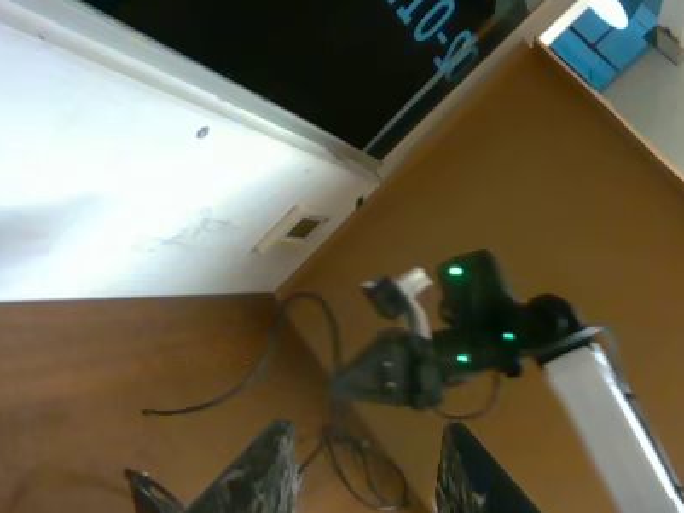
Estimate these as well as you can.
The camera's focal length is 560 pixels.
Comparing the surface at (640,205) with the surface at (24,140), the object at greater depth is the surface at (640,205).
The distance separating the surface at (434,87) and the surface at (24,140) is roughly 31 inches.
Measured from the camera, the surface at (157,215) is 31 inches away.
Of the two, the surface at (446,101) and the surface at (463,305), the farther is the surface at (446,101).
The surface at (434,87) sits 44 inches from the camera.
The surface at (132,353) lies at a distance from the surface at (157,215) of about 8 inches.
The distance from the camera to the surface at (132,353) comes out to 33 inches.
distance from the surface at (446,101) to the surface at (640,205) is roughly 17 inches
